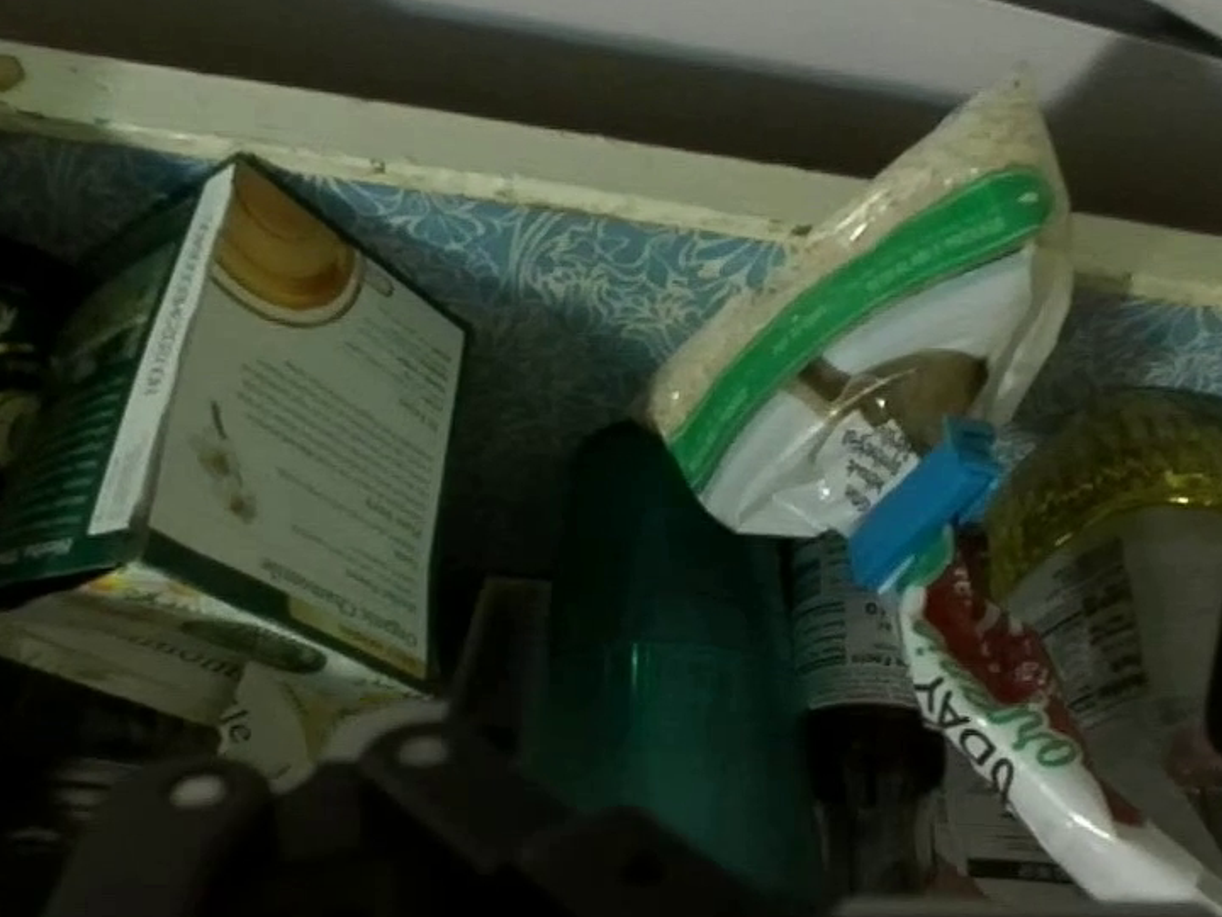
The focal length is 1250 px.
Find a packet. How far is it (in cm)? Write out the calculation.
Location: (891, 338)
Edges: (702, 500), (1065, 193)
Size in pixels = sqrt((1065 - 702)**2 + (500 - 193)**2) = 475 px
Physical size ~ 11.3 cm
Depth = focal length * physical size / size in pixels = 1250 * 11.3 / 475 = 29.7 cm
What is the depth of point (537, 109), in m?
0.41
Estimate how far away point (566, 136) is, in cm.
30.9
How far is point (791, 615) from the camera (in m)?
0.40
